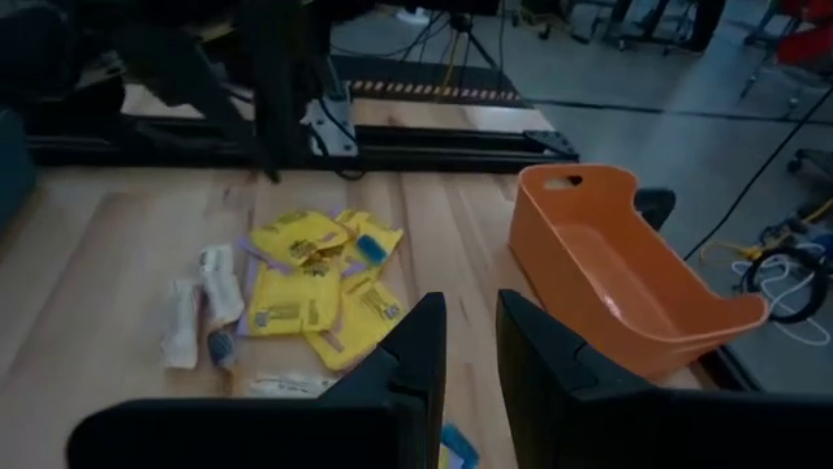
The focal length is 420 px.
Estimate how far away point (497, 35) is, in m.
3.778
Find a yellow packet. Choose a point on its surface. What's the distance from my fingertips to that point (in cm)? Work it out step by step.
Where the fingertips would meet: at (461, 308), depth ≈ 10.9 cm
Yellow packet: at (293, 304), depth ≈ 33.4 cm
Ahead = object depth − fingertip depth = 33.4 − 10.9 = 22.5 cm
Right of the fingertips ≈ -11.1 cm
Down from the fingertips ≈ 3.5 cm
Distance = √(ahead² + right² + down²) = √(22.5² + (-11.1)² + 3.5²) = 25.3 cm
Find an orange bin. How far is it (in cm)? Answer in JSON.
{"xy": [617, 287], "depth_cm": 41.9}
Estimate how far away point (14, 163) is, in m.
0.358
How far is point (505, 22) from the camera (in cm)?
410.6
